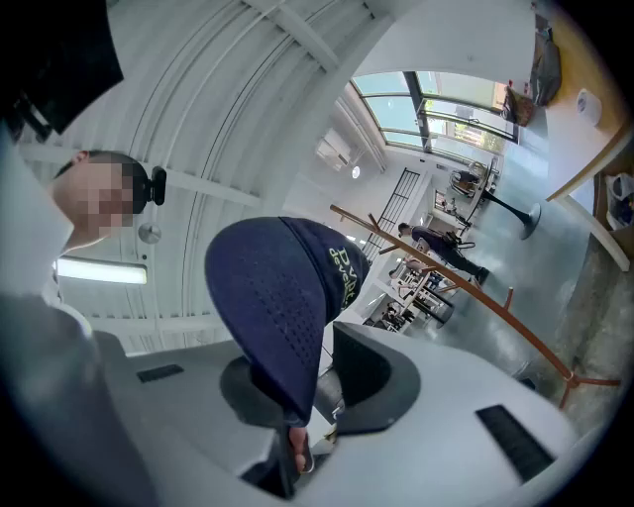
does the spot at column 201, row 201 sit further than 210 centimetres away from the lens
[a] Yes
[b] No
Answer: b
